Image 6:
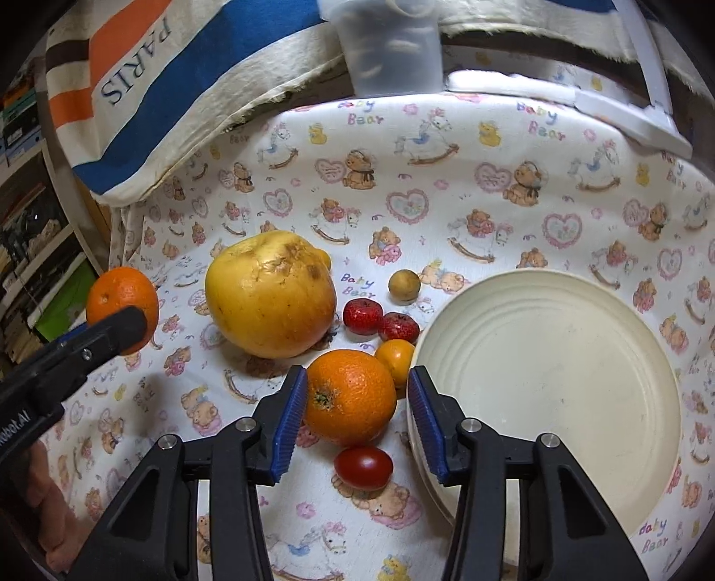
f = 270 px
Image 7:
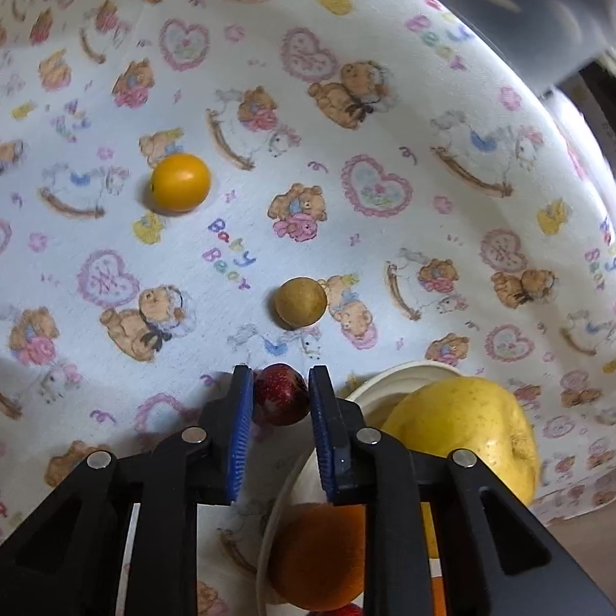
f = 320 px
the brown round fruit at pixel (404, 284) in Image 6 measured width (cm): 2.5
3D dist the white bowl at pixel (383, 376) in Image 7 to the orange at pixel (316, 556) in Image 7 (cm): 8.4
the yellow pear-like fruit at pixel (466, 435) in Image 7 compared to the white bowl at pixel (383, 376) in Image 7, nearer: yellow pear-like fruit
